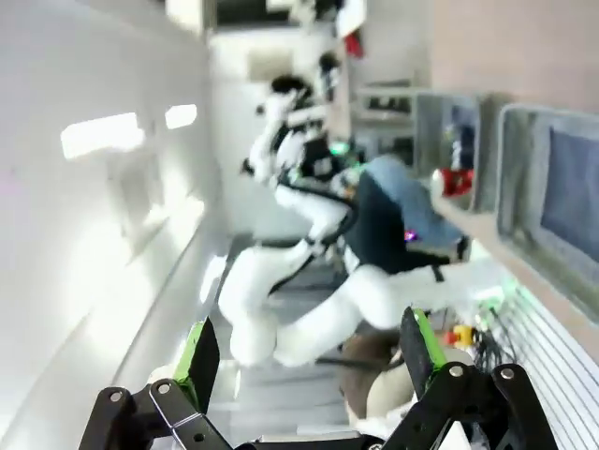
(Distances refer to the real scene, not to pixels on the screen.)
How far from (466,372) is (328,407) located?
3600 millimetres

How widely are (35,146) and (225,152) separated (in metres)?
4.420

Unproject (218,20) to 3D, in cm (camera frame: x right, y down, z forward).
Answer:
(-134.7, -373.2, 508.9)

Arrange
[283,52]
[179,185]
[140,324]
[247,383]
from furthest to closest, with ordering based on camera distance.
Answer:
1. [283,52]
2. [179,185]
3. [247,383]
4. [140,324]

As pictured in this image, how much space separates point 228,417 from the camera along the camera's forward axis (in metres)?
3.097

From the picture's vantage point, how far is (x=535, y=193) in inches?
17.85

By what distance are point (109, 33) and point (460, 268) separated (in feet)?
10.020

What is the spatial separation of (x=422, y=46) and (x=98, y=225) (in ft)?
9.678

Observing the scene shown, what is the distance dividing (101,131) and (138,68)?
1.038 metres

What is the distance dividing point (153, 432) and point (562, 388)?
77.8 centimetres

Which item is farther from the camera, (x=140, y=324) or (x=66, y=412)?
(x=140, y=324)

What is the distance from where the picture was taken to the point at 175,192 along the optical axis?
3.761 m

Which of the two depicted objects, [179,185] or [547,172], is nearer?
[547,172]

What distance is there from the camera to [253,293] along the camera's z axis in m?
0.809

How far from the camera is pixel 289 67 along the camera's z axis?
544.3 cm

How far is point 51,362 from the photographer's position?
4.946 feet

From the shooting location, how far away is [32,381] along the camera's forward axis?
1.306 meters

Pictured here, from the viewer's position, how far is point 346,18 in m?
1.620

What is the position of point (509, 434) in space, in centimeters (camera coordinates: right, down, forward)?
(6.0, 5.6, 7.1)

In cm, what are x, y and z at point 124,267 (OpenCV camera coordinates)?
(-136.7, 26.6, 251.6)

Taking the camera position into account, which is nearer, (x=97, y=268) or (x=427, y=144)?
(x=427, y=144)

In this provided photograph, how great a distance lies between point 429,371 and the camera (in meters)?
0.103

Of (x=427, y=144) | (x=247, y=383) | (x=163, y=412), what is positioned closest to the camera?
(x=163, y=412)
